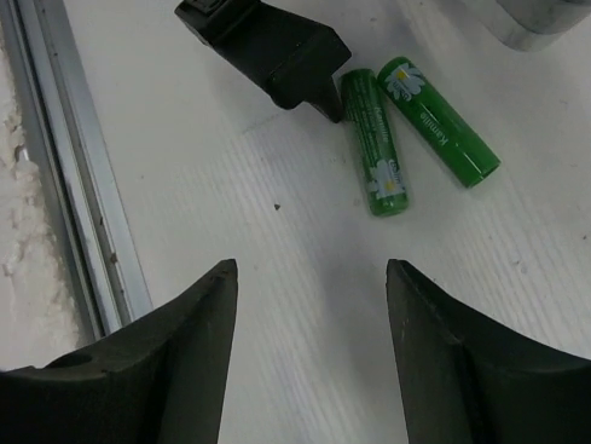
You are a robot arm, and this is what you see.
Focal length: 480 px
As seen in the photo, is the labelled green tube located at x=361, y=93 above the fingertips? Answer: Yes.
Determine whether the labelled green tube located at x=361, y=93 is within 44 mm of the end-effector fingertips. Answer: No.
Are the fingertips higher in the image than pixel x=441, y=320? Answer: Yes.
